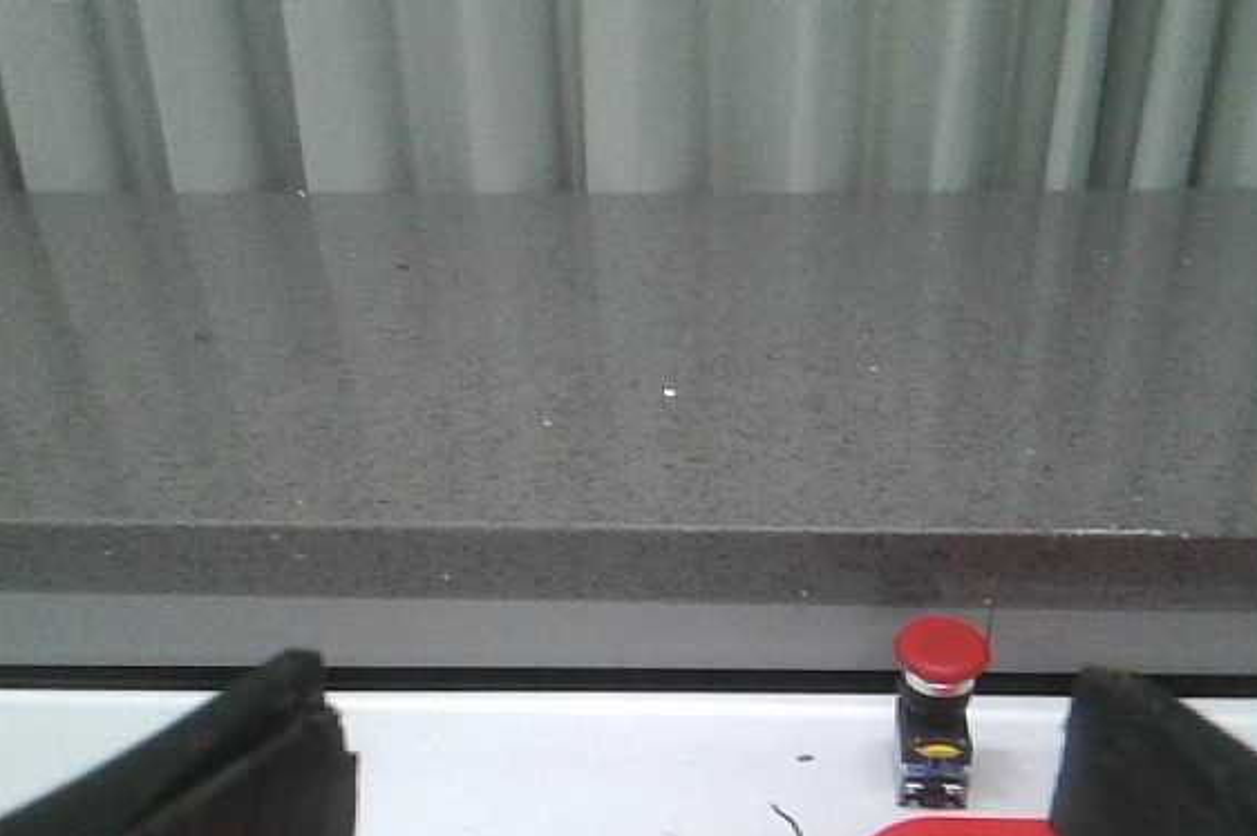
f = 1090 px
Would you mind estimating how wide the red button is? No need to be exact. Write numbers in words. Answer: thirty-eight millimetres
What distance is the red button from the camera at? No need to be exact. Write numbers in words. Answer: four hundred fifty-one millimetres
